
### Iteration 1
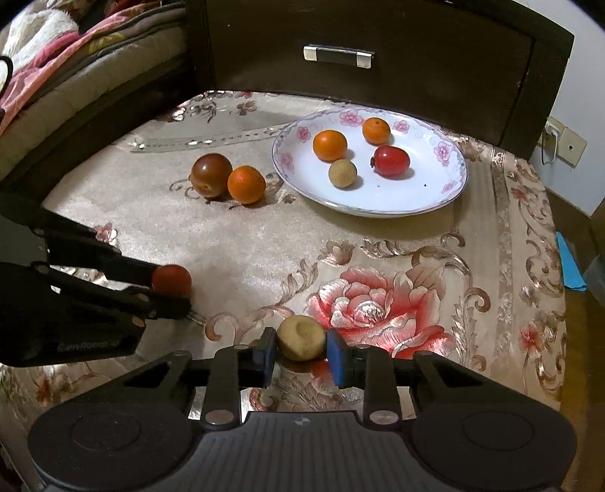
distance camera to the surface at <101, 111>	28.5 centimeters
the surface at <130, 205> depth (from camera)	25.3 centimeters
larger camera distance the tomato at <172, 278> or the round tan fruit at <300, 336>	the tomato

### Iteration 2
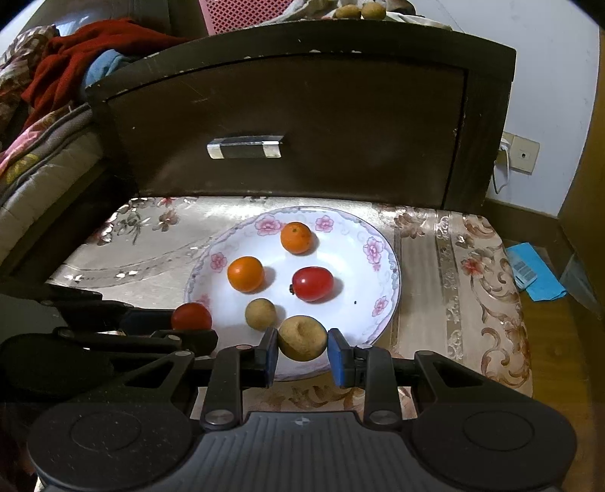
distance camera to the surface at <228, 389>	6.8 centimeters
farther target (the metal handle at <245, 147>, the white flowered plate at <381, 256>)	the metal handle

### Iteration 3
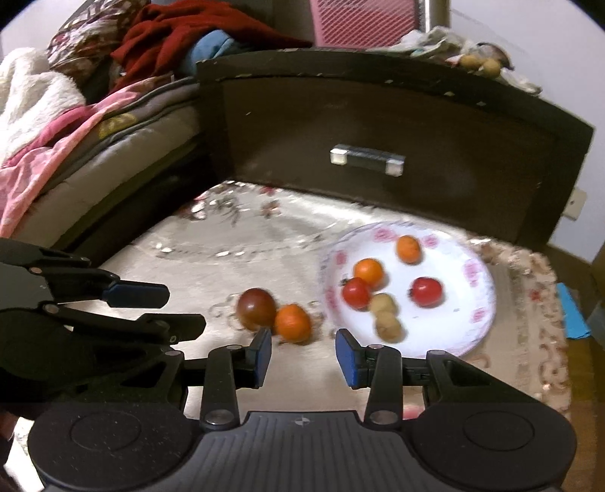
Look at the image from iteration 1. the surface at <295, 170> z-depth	24.6 centimeters
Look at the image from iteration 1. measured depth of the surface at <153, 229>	23.4 centimeters
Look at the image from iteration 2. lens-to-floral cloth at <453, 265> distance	25.0 centimeters
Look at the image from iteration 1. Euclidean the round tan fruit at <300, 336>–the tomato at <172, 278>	9.8 centimeters
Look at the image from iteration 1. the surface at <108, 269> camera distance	15.1 centimeters
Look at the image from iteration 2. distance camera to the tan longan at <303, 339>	13.6 centimeters
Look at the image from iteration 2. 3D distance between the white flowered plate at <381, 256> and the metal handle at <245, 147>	18.4 centimeters
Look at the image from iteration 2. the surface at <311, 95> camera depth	23.8 centimeters
